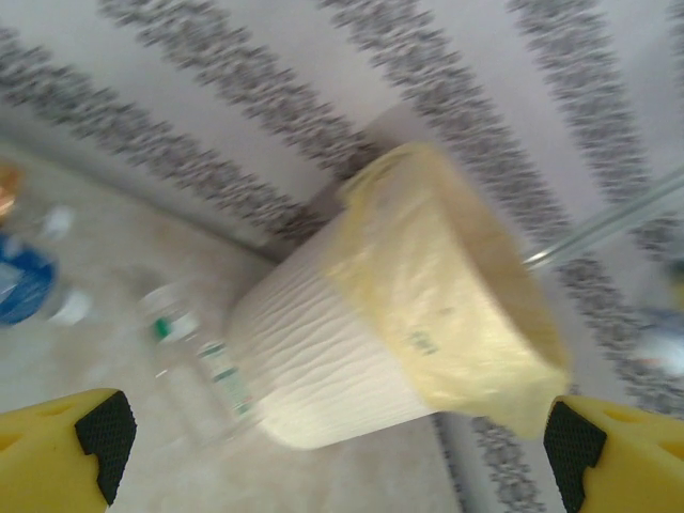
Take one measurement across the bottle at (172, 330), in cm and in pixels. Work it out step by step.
Actual size ~ 20.5 cm
Edge pixels: (138, 270), (233, 436)
Apparent size = sqrt((233 - 138)**2 + (436 - 270)**2) = 191 px
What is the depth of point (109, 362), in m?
0.379
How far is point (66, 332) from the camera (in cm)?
36.4
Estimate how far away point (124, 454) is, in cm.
9.3
